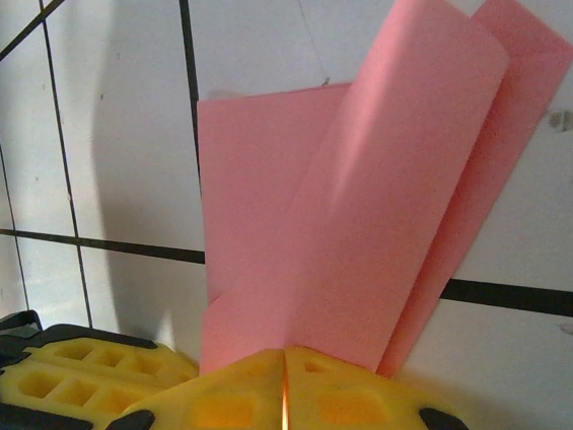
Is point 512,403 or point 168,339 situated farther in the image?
point 168,339

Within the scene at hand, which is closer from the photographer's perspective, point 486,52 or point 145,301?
point 486,52

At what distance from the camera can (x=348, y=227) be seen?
80 millimetres

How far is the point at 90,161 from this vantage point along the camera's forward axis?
6.31 inches

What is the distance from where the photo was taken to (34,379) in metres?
0.110

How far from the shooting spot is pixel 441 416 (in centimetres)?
6.1

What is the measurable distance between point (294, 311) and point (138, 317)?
8.7 centimetres

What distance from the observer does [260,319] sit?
0.337ft

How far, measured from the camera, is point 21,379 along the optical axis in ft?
0.354

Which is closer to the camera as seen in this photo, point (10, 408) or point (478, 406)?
point (478, 406)

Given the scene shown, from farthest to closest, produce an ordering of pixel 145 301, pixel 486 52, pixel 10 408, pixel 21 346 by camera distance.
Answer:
pixel 145 301 > pixel 21 346 > pixel 10 408 > pixel 486 52

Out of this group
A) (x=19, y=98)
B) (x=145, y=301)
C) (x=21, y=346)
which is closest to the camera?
(x=21, y=346)

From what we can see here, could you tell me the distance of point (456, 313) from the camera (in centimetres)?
7.2

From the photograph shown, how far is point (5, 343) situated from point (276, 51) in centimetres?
12.5

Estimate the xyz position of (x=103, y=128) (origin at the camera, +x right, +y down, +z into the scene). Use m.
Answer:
(-0.069, -0.033, 0.149)

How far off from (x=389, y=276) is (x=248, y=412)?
36mm

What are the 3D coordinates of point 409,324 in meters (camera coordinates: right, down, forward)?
(0.024, 0.021, 0.079)

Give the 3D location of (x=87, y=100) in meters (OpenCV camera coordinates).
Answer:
(-0.078, -0.045, 0.154)

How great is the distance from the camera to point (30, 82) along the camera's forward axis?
0.192 m

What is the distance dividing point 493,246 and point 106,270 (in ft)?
0.487

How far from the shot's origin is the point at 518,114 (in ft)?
0.203

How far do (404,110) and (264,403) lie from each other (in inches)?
2.18

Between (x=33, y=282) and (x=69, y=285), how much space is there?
59 millimetres
